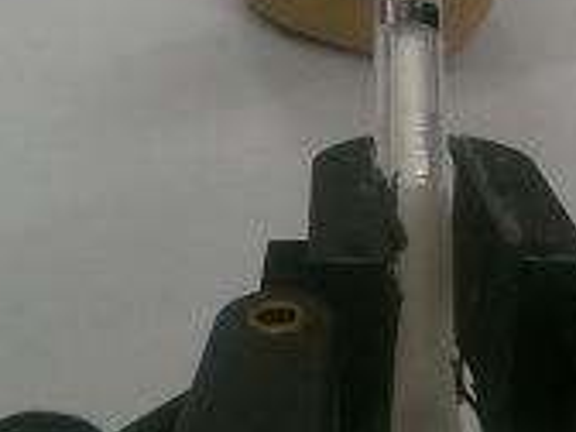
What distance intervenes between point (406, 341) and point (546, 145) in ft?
0.510

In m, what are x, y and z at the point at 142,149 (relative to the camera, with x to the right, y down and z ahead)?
(-0.039, -0.018, 0.207)

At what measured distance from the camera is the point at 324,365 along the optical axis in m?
0.068

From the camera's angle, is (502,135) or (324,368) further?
(502,135)

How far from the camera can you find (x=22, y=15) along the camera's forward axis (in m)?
0.227

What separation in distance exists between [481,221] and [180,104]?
0.142m

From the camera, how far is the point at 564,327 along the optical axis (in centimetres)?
7.8

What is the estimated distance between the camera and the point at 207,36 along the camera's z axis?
0.760 feet

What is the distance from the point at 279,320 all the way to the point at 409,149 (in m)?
0.037

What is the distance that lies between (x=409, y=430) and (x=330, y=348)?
21 mm

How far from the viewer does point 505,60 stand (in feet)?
0.797

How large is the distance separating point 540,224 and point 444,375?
0.84 inches

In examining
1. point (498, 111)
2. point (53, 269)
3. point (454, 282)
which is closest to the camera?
point (454, 282)

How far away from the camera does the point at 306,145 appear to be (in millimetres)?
215

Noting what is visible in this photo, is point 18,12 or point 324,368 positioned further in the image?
point 18,12

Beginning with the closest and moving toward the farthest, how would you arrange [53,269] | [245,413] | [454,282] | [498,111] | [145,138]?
[245,413], [454,282], [53,269], [145,138], [498,111]

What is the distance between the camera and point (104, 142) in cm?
20.7

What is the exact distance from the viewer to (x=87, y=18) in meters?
0.229

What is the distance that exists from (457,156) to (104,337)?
107 millimetres

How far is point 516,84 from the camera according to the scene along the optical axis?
238mm

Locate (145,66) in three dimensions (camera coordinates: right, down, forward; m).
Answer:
(-0.042, -0.044, 0.222)

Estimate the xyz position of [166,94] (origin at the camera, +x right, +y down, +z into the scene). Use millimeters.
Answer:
(-35, -35, 218)

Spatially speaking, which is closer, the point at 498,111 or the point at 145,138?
the point at 145,138
